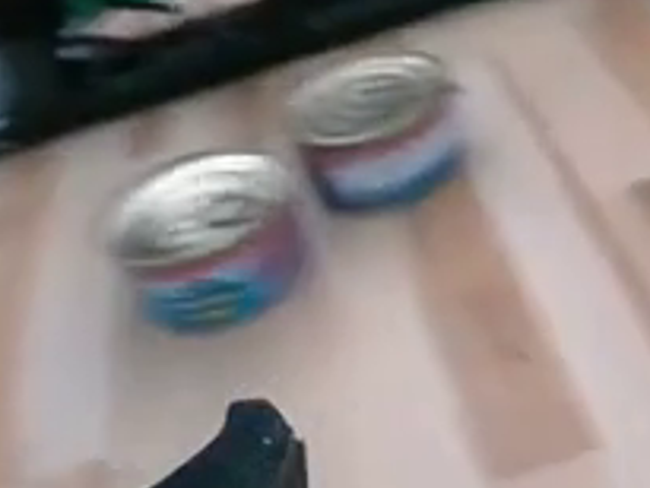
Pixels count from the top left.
Query: how far away is the spot at [407, 369] from the camera in this shot
Report lengths in mm. No need to be exact.
Result: Around 396 millimetres
Query: I want to know how far the spot at [195, 42] is from the camera. Report lengths in mm. No need to be exact.
Result: Around 667 millimetres
Query: How far apart are the spot at [195, 42] and the spot at [407, 369] in real space, point to point (mm)? No need to be exact.
Result: Around 343 millimetres
Query: As seen in the photo, which lies farther from the camera: the spot at [429, 122] or the spot at [442, 467]?
Result: The spot at [429, 122]
Query: Am I right that the spot at [499, 324] is closer to the camera than the spot at [321, 58], or not? Write 1 for yes and 0 for no.
Result: 1
